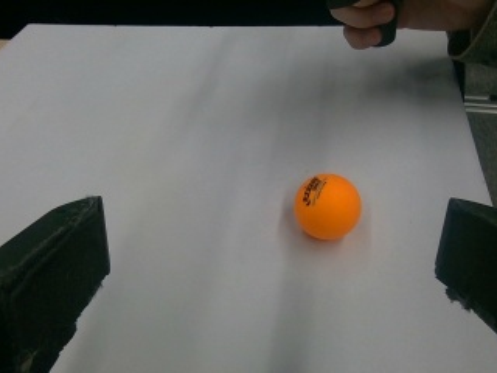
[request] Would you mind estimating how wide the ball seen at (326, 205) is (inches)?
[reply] 1.5 inches wide.
